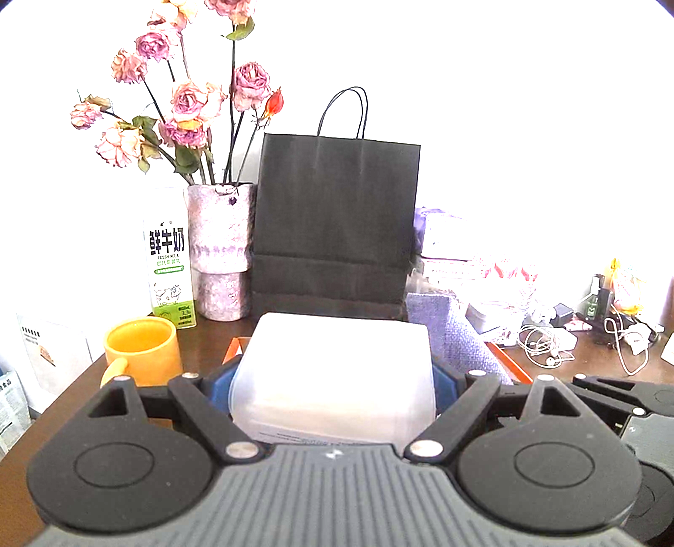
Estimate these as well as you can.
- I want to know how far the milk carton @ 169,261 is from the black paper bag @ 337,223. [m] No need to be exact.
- 0.28 m
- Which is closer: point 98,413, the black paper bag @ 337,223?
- point 98,413
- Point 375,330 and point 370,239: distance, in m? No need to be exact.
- 0.37 m
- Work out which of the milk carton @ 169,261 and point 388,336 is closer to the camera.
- point 388,336
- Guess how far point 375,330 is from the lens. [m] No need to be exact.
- 0.14 m
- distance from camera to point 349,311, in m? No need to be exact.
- 0.52 m
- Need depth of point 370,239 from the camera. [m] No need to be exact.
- 0.49 m
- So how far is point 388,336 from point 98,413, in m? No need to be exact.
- 0.11 m
